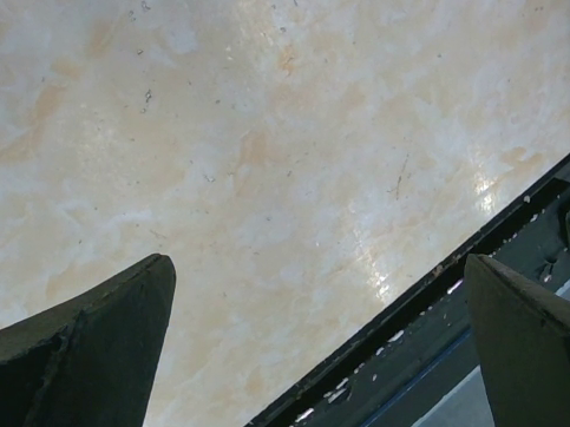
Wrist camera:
<question>Which lies at a shorter distance from the camera: pixel (263, 345) or pixel (79, 208)?</question>
<answer>Pixel (79, 208).</answer>
<question>Next, the distance between pixel (13, 183) and pixel (78, 170).</question>
<answer>2.6 cm.</answer>
<question>Depth to pixel (174, 184), please.</question>
<answer>25.9 cm.</answer>
<question>Is pixel (156, 52) in excess of 60 cm from the lens? (Y/N)</question>
<answer>N.</answer>
<question>Estimate depth: pixel (13, 183).</question>
<answer>22.4 cm.</answer>
